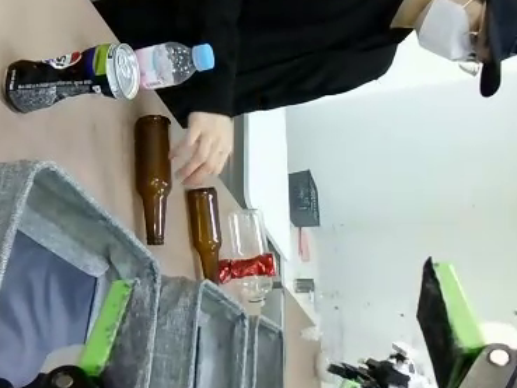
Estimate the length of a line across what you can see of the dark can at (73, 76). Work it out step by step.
Physical span ≈ 13.7 cm
Opposite edges: (5, 86), (138, 68)
Span in the image = √((138 − 5)² + (86 − 68)²) = 134 px
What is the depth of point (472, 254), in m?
3.308
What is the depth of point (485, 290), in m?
3.155
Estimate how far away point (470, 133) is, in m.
2.617
